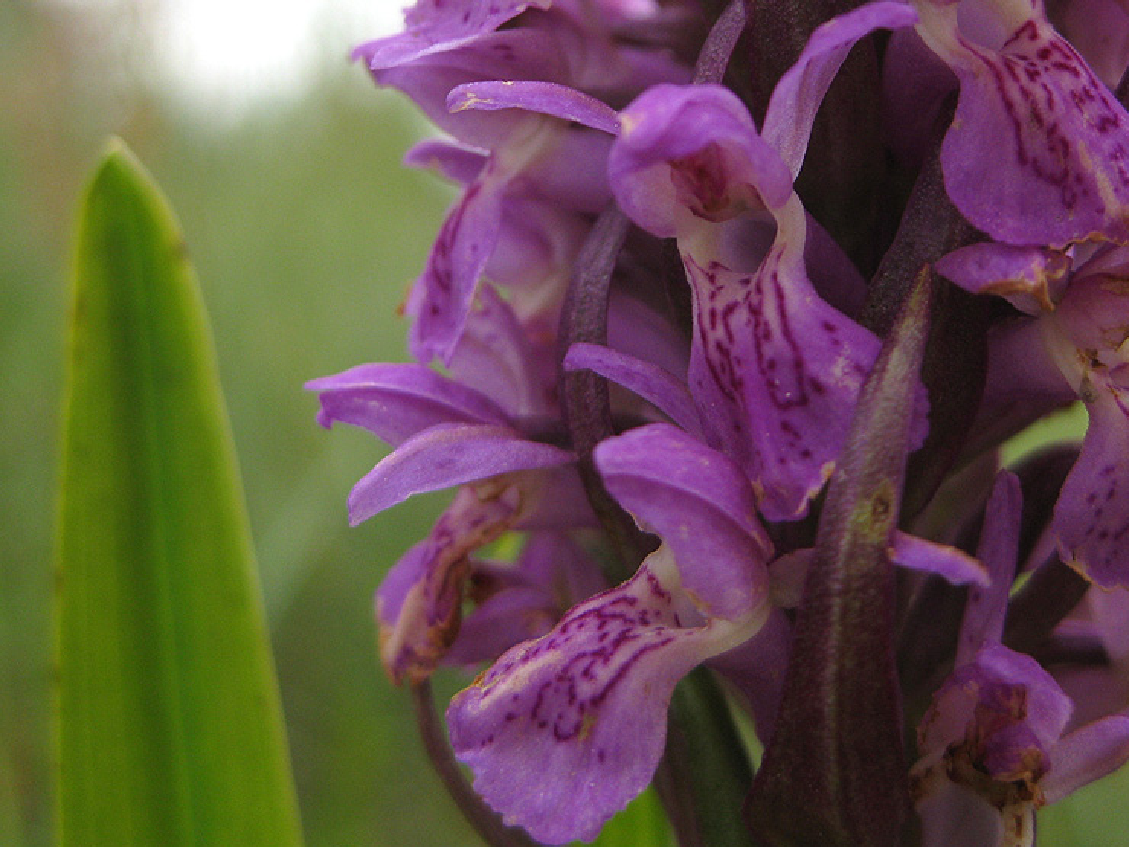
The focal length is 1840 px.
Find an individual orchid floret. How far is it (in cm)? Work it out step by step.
Position in the image: (743, 287)
Opposite edges: (670, 89), (820, 489)
Apparent size = sqrt((820 - 670)^2 + (489 - 89)^2) = 427 px
Actual size ≈ 1.5 cm
Depth = focal length * actual size / apparent size = 1840 * 1.5 / 427 = 6.5 cm
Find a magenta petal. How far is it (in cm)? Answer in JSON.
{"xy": [583, 707], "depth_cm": 6.5}
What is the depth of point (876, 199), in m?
0.07
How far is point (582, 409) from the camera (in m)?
0.07
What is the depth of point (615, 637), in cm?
6.6
